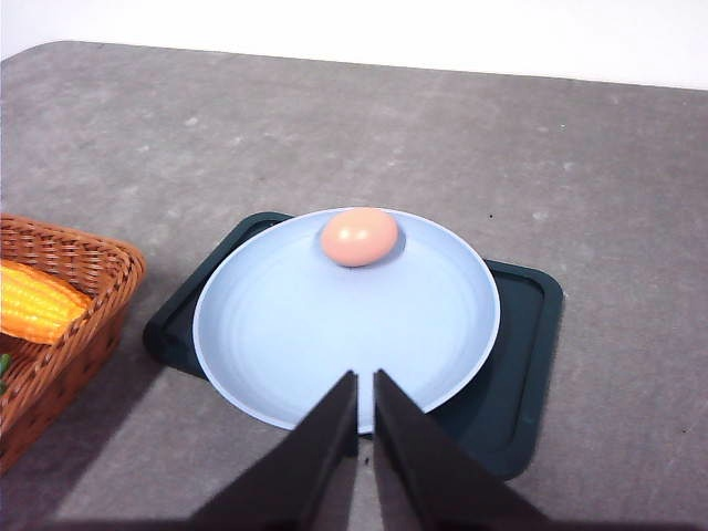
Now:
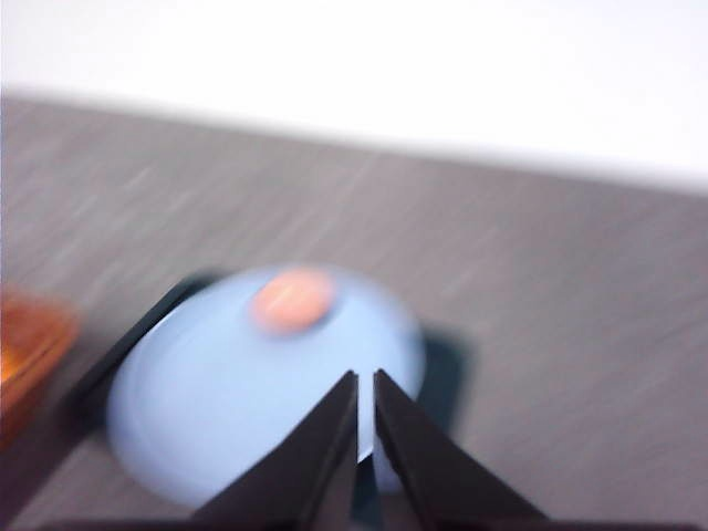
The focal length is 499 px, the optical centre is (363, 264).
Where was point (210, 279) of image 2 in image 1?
[274, 216]
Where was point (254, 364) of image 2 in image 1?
[326, 300]
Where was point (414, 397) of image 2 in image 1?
[497, 334]
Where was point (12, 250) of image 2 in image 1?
[78, 193]
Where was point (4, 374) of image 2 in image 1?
[80, 311]
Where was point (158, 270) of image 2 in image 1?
[221, 209]
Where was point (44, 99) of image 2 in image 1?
[96, 43]
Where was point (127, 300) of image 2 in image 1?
[193, 239]
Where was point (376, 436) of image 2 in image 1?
on the gripper
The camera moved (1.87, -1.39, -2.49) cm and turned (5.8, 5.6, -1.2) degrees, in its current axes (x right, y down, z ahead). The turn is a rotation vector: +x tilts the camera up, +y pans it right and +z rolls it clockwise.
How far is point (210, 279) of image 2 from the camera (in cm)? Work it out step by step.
Match in image 1: (274, 216)
Lens distortion: small
Corrected for the turn = (274, 216) rotated by (-5.8, -5.6, 1.2) degrees = (224, 264)
Parallax in y = 264 - 279 = -15 px
Pixels from centre = 264 - 264 = 0 px
Depth = (focal length * move down - pixels from centre * move ahead) / parallax = (499 * (-1.39) - 0 * (-2.49)) / (-15) = (-693.61 - 0) / (-15) = -693.61 / (-15) = 46.2 cm
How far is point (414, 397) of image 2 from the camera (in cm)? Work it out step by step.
Match in image 1: (497, 334)
Lens distortion: small
Corrected for the turn = (497, 334) rotated by (-5.8, -5.6, 1.2) degrees = (446, 387)
Parallax in x = 446 - 414 = 32 px
Pixels from centre = 446 - 363 = 83 px
Depth = (focal length * move right - pixels from centre * move ahead) / parallax = (499 * 1.87 - 83 * (-2.49)) / 32 = (933.13 - (-206.67)) / 32 = 1139.8 / 32 = 35.6 cm
